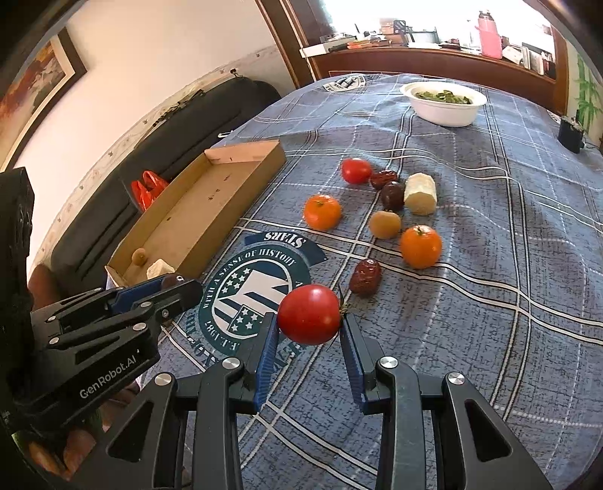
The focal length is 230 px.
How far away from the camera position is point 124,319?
0.085 metres

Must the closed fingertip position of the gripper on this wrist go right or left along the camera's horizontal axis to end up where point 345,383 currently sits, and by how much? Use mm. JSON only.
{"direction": "right", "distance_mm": 24}

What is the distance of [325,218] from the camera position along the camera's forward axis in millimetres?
214

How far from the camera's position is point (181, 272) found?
0.223 metres

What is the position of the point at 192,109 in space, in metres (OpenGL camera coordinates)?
(-0.659, 0.853, -1.001)

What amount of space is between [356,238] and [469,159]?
190 mm

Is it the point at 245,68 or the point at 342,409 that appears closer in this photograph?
the point at 342,409

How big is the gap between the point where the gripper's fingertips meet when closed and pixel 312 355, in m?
0.048

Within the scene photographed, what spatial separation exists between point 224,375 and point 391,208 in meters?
0.203

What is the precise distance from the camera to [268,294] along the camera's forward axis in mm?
208

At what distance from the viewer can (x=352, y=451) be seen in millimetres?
108

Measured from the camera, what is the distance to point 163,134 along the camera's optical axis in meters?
0.967

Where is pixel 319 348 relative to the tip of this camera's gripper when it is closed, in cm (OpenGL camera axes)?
(0.8, -3.0, -3.4)

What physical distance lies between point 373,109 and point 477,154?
244 millimetres

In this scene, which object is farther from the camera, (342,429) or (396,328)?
(396,328)

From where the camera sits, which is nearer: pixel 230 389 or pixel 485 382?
pixel 230 389

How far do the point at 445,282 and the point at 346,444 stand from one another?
0.135 m

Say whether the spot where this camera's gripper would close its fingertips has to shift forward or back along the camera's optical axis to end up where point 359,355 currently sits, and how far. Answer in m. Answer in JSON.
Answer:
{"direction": "back", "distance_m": 0.048}

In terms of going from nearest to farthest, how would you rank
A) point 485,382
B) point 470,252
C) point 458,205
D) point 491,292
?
point 485,382 → point 491,292 → point 470,252 → point 458,205

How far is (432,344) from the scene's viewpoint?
13.1cm

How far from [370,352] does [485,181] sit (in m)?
0.246

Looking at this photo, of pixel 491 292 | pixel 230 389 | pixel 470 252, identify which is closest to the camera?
pixel 230 389

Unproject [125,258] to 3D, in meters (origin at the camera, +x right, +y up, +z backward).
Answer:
(-0.319, 0.002, -0.313)

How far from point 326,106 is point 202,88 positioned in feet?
3.896

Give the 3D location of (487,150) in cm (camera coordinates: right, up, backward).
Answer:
(25.3, 15.4, -22.6)

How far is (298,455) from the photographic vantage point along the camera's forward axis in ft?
0.375

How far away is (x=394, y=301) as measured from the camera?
0.547 feet
